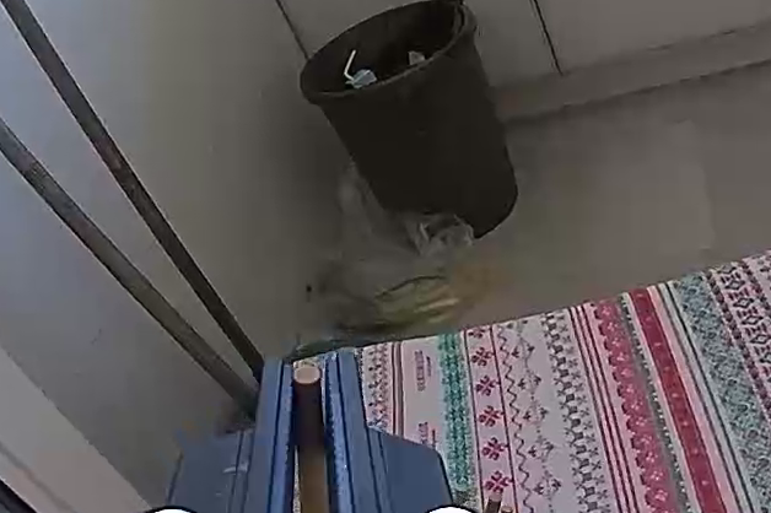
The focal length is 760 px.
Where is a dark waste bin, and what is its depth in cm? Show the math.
Position in the image: (416, 124)
Edge pixels: (344, 144), (494, 107)
Size in pixels = √((494 − 344)² + (144 − 107)²) = 154 px
Physical size ≈ 21.3 cm
Distance from the camera = focal length × physical size ÷ size in pixels = 760 × 21.3 ÷ 154 = 105.1 cm
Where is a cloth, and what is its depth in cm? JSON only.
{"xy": [737, 417], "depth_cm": 39.7}
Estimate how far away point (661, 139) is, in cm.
106.3
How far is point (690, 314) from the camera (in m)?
0.48
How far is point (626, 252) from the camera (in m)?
0.92
